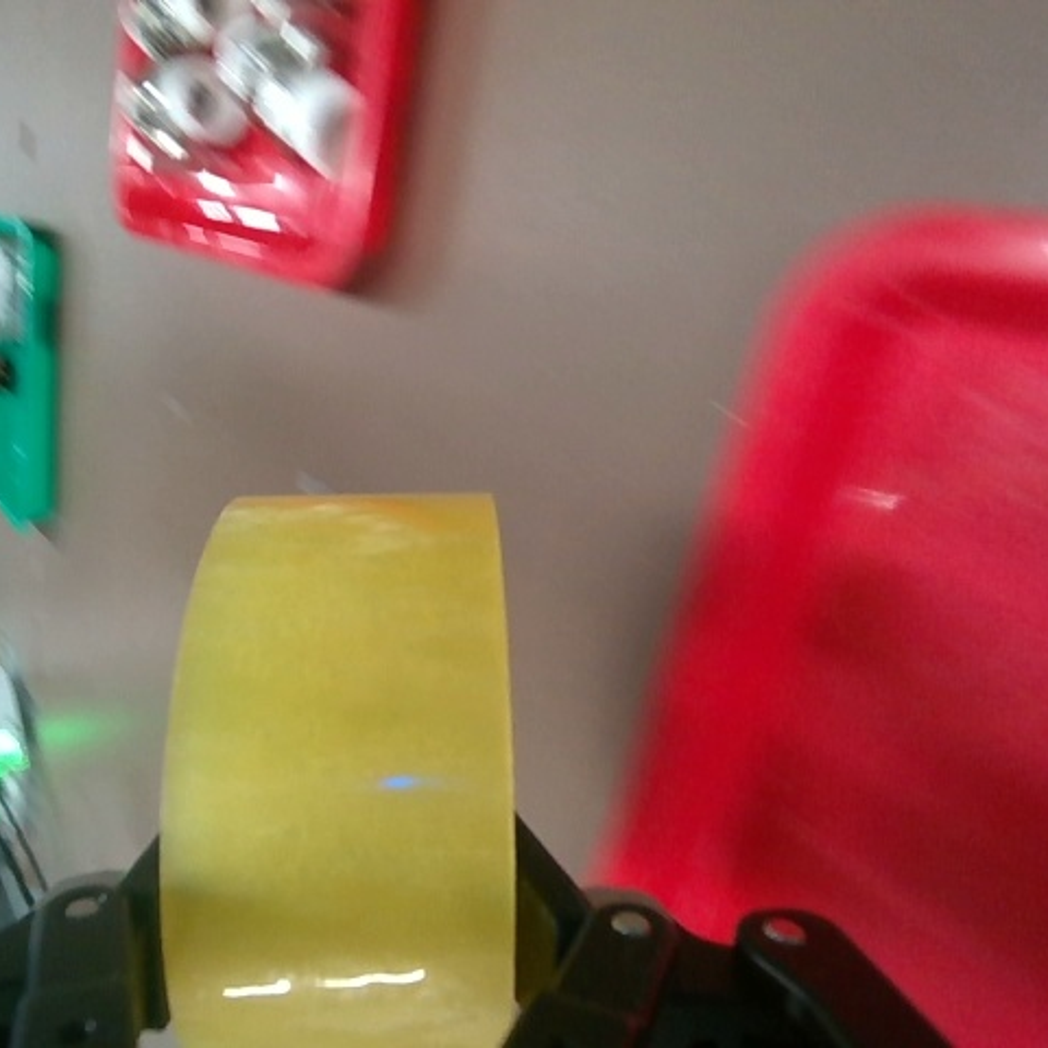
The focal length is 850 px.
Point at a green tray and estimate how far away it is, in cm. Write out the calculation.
Location: (12, 293)
Edges: (10, 520), (16, 219)
Span in pixels = √((16 - 10)² + (520 - 219)²) = 301 px
True span ≈ 33.9 cm
Depth = focal length · true span / span in pixels = 850 · 33.9 / 301 = 95.7 cm
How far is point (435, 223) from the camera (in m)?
0.38
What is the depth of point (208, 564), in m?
0.14
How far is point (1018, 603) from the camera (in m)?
0.21
